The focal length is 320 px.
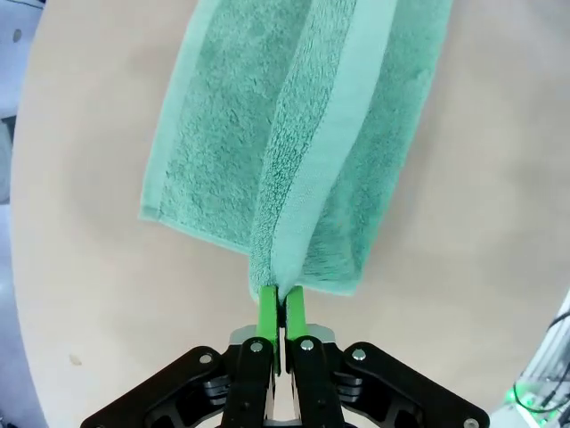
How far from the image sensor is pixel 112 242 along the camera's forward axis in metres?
0.26

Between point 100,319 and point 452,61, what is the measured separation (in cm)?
39.5

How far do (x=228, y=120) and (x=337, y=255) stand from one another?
0.418 ft

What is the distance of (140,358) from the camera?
28.8cm

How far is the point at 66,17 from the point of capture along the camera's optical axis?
0.21 meters

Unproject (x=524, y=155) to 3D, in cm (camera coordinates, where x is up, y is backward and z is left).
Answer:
(5.2, -21.1, -19.8)

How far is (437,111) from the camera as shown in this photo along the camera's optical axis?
21.2 centimetres

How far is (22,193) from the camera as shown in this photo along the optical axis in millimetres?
261

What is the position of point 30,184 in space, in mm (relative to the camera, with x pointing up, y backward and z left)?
(36, -257, 259)

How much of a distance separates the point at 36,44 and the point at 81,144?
13.5 centimetres

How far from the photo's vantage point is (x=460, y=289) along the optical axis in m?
0.24

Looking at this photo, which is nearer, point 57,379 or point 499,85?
point 499,85

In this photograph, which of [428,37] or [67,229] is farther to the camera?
[67,229]

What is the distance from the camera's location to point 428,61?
0.658 ft

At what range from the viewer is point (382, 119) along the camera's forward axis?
8.35 inches

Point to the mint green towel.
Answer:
(294,135)

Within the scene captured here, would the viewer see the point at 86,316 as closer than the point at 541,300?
No

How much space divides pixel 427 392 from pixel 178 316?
9.43 inches
